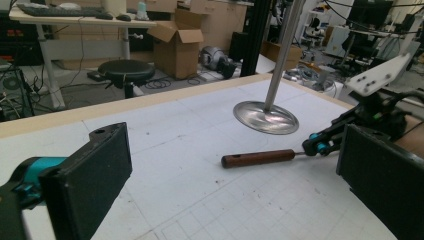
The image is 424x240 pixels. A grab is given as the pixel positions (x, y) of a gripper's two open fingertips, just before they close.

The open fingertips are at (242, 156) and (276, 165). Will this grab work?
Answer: No

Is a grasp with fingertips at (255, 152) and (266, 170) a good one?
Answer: Yes

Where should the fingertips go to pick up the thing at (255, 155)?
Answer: [[249, 151], [270, 172]]

